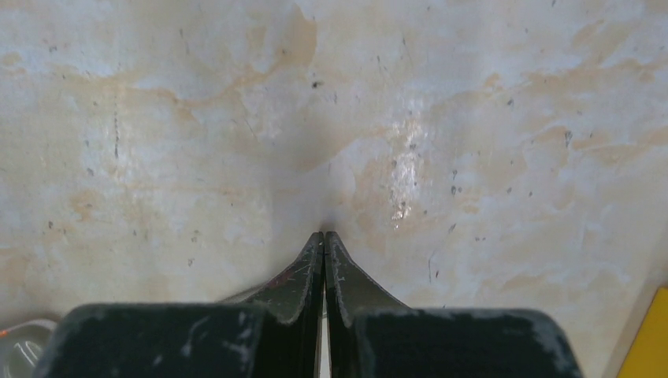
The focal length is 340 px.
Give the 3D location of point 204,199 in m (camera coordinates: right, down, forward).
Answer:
(-0.055, 0.003, 0.145)

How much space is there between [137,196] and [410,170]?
0.381 ft

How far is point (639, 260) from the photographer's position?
0.161 meters

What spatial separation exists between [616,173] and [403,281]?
10.5 centimetres

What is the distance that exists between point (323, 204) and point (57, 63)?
0.116m

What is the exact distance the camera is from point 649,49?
134 mm

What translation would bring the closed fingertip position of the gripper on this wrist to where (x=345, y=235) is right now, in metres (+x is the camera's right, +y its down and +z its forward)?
(0.009, -0.001, 0.003)

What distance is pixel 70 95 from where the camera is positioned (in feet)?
0.430

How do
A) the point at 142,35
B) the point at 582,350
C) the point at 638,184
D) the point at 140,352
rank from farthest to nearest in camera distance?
the point at 582,350 > the point at 638,184 > the point at 142,35 > the point at 140,352

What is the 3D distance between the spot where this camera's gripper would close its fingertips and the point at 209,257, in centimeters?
5.3

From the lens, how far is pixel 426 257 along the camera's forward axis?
0.513 ft

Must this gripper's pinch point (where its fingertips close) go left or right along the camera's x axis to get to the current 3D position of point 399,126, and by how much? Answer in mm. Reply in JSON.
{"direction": "right", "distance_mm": 31}

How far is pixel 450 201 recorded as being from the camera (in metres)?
0.149

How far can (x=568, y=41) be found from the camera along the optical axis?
0.434 ft

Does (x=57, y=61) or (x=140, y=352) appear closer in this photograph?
(x=140, y=352)

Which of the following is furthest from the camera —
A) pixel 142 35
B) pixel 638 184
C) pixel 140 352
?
pixel 638 184

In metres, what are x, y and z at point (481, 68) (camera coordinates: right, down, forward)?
(0.058, -0.049, 0.134)

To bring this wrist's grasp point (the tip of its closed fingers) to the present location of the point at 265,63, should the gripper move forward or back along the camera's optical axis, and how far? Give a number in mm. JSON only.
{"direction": "back", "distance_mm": 18}

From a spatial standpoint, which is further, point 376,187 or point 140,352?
point 376,187

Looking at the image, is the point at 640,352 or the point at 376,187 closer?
the point at 376,187

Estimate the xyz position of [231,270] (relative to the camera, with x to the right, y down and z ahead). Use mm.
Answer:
(-46, 36, 155)

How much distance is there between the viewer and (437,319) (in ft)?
0.110

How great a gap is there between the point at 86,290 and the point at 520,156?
0.666ft

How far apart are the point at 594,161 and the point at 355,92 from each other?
10.8 centimetres

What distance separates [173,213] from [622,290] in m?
0.215

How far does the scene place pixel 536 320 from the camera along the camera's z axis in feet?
0.112

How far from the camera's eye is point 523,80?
0.136 m
